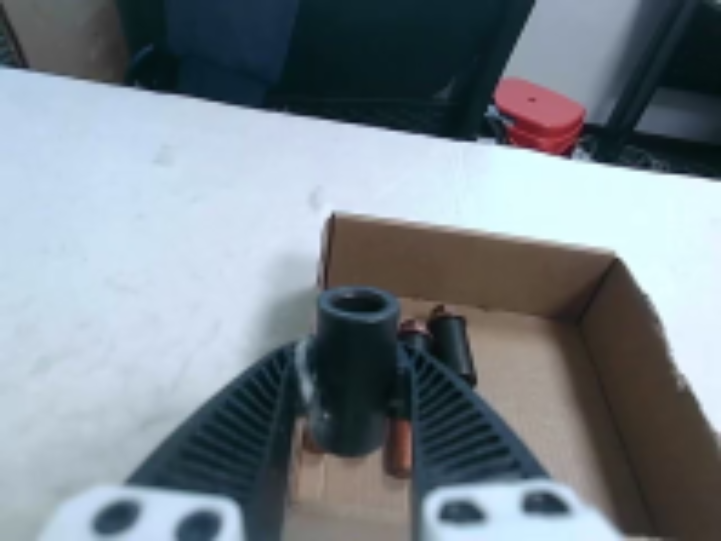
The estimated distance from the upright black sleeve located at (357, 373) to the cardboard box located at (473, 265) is 17.3cm.
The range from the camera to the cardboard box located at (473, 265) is 27.8cm.
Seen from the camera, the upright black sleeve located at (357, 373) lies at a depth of 11.7cm.
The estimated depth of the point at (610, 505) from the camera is 22.2cm.
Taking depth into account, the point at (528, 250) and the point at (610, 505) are 12.4cm apart.
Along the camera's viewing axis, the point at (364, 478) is 21.1cm out.
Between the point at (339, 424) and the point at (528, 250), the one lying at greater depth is the point at (528, 250).
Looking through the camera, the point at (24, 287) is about 25.9cm away.
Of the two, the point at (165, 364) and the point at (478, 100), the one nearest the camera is the point at (165, 364).
